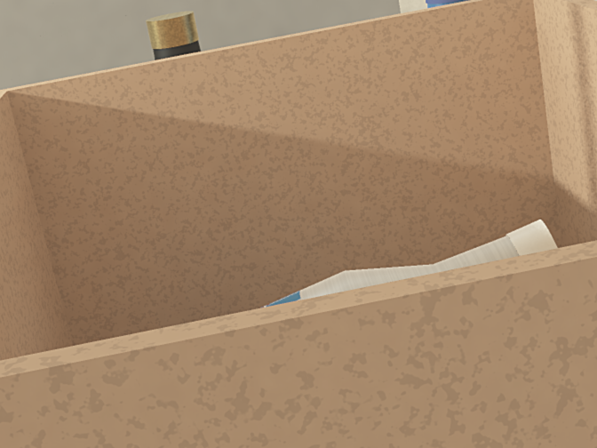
The surface at (x=86, y=318) and the surface at (x=42, y=397): which is further from the camera? The surface at (x=86, y=318).
How far do you reckon the surface at (x=34, y=401) is from the surface at (x=575, y=278) in cm? 11.0 cm.
Is it the surface at (x=257, y=244) or the surface at (x=575, y=278) that's closer to the camera? The surface at (x=575, y=278).
Distance, the surface at (x=119, y=331) to the surface at (x=192, y=288) in cm? 4.8 cm.
How far away from the viewer does the surface at (x=192, y=288) sit in cm? 63.1 cm.
